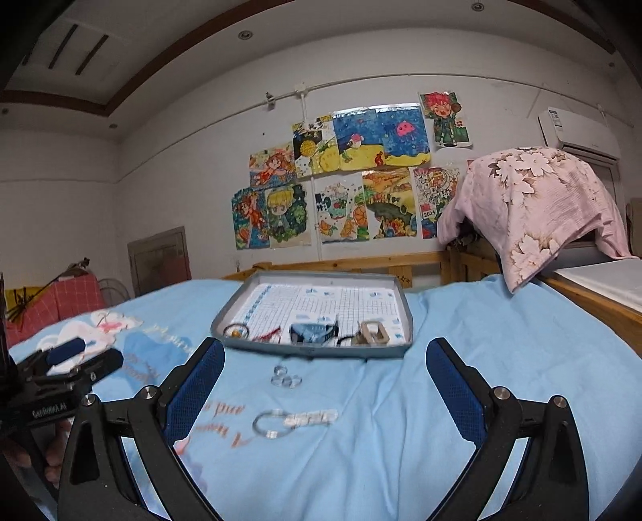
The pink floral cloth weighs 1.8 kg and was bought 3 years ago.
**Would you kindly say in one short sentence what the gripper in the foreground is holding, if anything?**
The gripper isn't holding anything.

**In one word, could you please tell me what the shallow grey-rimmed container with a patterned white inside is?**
Tray

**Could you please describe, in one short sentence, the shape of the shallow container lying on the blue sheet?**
It is rectangular with rounded corners.

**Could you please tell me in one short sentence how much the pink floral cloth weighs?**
The pink floral cloth weighs 1.8 kg.

**hey which is further back, the pink floral cloth seen at (530, 200) or the blue cartoon bedsheet seen at (401, 441)**
The pink floral cloth.

